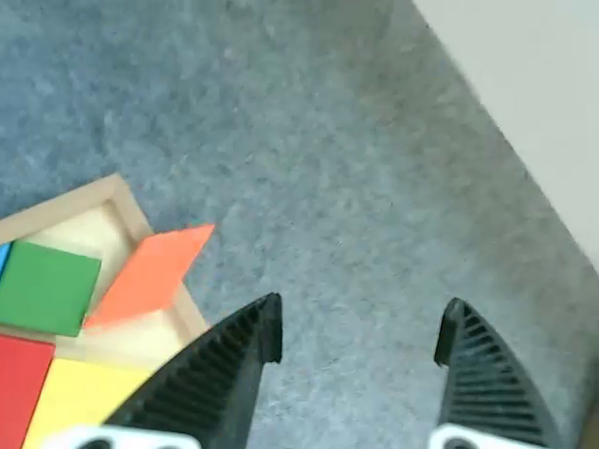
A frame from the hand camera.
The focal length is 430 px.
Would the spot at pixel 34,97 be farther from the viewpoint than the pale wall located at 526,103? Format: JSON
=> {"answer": false}
